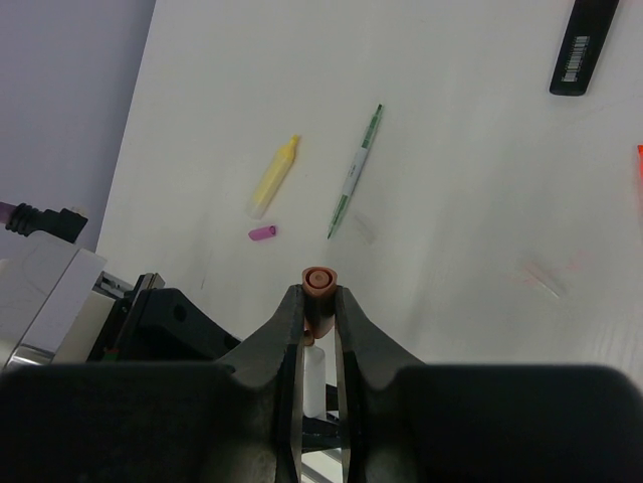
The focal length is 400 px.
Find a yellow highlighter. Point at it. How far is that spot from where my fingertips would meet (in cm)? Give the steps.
Where the fingertips would meet: at (320, 297), depth ≈ 14.9 cm
Yellow highlighter: at (284, 156), depth ≈ 42.4 cm
Forward = object depth − fingertip depth = 42.4 − 14.9 = 27.5 cm
Right of the fingertips ≈ -4.2 cm
Down from the fingertips ≈ -11.5 cm
Straight-line distance = √(forward² + right² + down²) = √(27.5² + (-4.2)² + (-11.5)²) = 30.1 cm
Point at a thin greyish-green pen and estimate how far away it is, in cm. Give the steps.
Pixel: (363, 153)
Edges: (329, 238), (381, 105)
Apparent span = √((381 − 329)² + (238 − 105)²) = 143 px
Physical span ≈ 13.7 cm
Distance = focal length × physical span / apparent span = 400 × 13.7 / 143 = 38.3 cm
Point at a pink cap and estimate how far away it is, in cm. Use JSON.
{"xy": [266, 231], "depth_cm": 43.0}
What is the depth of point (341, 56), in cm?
41.2
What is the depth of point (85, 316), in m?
0.155
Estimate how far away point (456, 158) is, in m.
0.332
